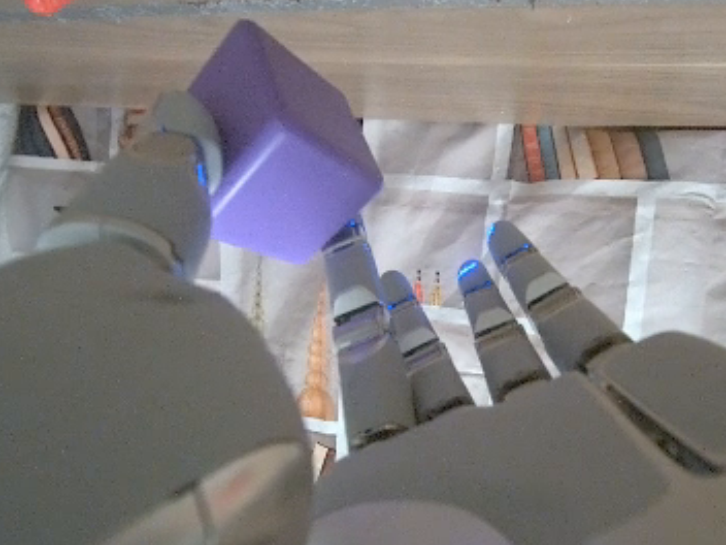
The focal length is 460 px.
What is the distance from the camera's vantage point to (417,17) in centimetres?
33.6

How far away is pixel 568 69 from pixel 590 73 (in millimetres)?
20

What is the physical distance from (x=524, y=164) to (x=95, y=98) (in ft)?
1.96

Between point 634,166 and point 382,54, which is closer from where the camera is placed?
point 382,54

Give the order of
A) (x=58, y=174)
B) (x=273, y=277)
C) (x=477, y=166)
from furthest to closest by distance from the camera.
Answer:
(x=58, y=174), (x=273, y=277), (x=477, y=166)

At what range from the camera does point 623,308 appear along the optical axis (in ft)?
1.52

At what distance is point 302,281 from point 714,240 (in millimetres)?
498

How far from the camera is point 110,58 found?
0.55 m

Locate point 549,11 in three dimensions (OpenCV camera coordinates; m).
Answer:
(0.123, -0.156, 0.294)

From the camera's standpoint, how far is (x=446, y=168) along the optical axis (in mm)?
570

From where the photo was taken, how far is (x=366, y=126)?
61.5cm

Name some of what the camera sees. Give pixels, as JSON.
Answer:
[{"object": "cube", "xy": [281, 170]}]

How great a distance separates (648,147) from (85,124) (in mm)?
824

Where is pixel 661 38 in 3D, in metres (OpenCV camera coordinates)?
(0.205, -0.148, 0.296)

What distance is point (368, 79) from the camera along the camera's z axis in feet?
1.56

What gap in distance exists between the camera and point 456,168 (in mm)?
565

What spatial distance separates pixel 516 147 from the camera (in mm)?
536

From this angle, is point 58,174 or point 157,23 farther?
point 58,174
